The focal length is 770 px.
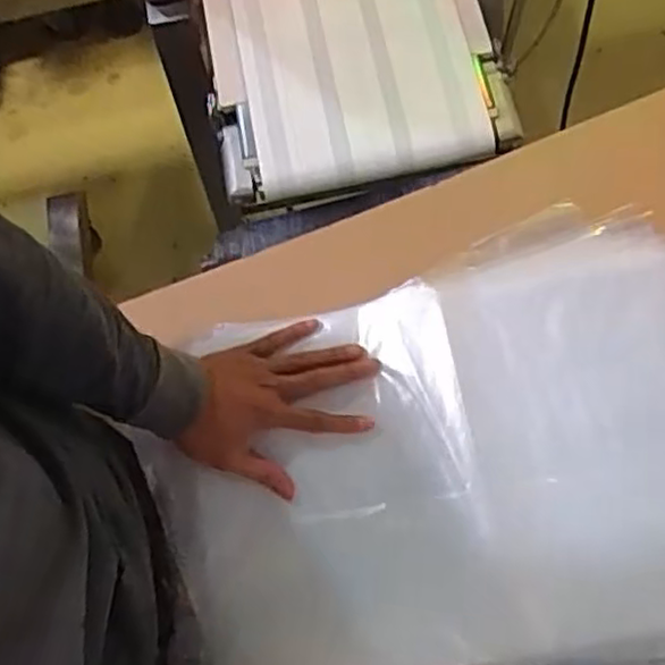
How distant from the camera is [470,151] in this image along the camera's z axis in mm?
731

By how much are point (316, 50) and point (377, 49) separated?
6.3 cm

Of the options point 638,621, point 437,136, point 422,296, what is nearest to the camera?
point 638,621

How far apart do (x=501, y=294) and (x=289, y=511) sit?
25.5 centimetres

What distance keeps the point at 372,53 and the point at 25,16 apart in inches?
41.21

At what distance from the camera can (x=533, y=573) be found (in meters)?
0.607

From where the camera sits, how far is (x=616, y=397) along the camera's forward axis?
2.044ft

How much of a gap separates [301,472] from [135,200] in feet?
3.390

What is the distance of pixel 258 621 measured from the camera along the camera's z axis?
2.054 ft

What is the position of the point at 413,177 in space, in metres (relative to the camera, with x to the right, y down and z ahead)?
(0.078, -0.149, 0.724)

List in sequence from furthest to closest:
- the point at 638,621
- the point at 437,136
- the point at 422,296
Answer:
1. the point at 437,136
2. the point at 422,296
3. the point at 638,621

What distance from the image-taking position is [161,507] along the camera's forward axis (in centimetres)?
63.9

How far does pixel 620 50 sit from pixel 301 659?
1442 millimetres

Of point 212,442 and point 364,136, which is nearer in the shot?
point 212,442

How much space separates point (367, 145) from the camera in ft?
2.355

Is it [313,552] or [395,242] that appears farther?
[395,242]

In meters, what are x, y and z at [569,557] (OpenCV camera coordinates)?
(0.184, 0.172, 0.603)

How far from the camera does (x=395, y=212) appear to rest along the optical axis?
0.765 metres

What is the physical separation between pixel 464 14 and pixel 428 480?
1.528ft

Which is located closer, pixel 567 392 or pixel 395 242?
pixel 567 392

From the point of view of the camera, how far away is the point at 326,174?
2.398ft

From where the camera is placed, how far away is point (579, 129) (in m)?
0.687

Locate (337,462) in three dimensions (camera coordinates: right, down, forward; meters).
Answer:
(0.005, 0.105, 0.641)
